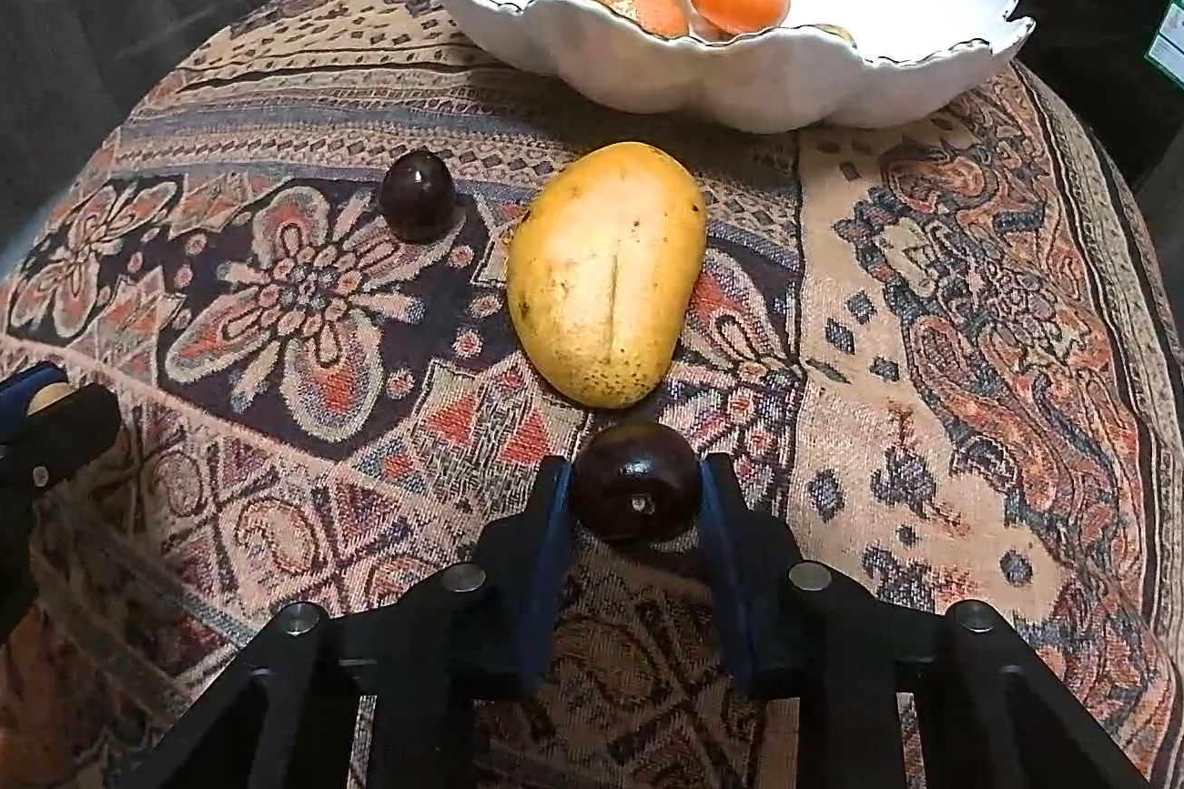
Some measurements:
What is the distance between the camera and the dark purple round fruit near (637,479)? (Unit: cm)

10.8 cm or so.

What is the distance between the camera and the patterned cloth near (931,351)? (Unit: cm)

15.2 cm or so.

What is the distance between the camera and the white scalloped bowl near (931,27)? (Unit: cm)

22.4 cm or so.

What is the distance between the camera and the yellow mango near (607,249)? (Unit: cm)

13.2 cm or so.

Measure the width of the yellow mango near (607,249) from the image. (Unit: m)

That'd be about 0.047 m.

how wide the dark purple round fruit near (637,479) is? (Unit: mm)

Best guess: 26 mm.

